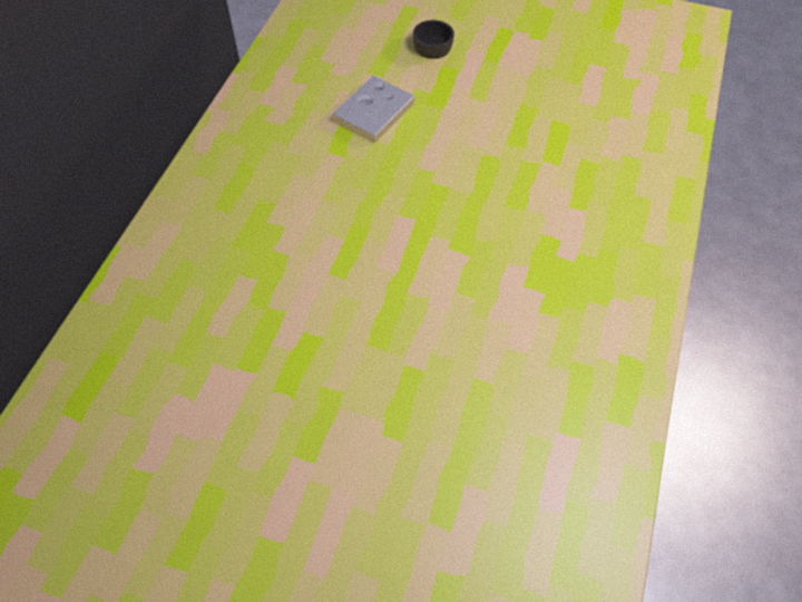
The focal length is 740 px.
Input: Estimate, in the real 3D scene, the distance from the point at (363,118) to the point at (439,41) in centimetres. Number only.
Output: 23
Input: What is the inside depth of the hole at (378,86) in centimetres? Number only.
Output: 1
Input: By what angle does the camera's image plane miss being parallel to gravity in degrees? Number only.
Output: 58
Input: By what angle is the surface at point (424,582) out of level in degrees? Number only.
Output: 0
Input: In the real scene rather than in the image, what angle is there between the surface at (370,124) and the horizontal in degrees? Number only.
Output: 0
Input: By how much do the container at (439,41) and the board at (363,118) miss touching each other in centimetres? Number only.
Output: 9
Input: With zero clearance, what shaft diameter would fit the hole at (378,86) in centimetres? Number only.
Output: 2
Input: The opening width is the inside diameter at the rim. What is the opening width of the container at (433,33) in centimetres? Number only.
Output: 6
